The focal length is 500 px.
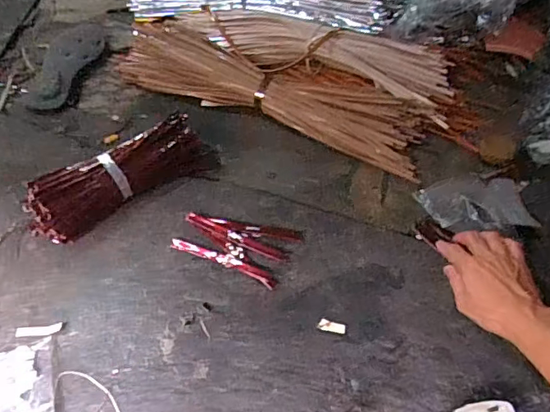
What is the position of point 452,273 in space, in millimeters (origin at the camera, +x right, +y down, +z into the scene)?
(217, 82, 623)

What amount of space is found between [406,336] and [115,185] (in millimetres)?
432

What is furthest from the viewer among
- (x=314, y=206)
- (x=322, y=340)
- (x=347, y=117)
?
(x=347, y=117)

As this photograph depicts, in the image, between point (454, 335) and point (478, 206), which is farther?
point (478, 206)

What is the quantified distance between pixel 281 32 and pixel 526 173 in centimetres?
46.6

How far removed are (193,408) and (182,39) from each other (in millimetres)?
600

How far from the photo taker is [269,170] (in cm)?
76.3

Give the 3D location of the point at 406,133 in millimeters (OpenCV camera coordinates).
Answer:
(212, -118, 818)

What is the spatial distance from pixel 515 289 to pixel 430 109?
39.2 centimetres

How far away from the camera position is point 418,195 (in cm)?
76.1

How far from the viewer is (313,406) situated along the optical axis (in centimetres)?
58.0

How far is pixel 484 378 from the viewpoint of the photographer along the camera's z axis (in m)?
0.596

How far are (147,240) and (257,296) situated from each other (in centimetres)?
17.1

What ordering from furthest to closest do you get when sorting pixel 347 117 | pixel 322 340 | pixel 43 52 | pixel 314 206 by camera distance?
pixel 43 52, pixel 347 117, pixel 314 206, pixel 322 340

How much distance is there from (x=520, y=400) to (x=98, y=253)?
54.7 cm

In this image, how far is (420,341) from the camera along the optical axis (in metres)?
0.624

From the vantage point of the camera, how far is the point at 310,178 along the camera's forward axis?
76.1 cm

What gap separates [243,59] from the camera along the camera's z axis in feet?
2.838

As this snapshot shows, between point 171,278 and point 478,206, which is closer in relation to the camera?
point 171,278

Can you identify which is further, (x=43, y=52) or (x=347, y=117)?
(x=43, y=52)

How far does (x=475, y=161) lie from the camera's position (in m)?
0.805

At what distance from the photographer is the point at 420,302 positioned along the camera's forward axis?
64.8cm

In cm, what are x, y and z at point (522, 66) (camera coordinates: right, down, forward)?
(44.5, -25.0, 91.4)
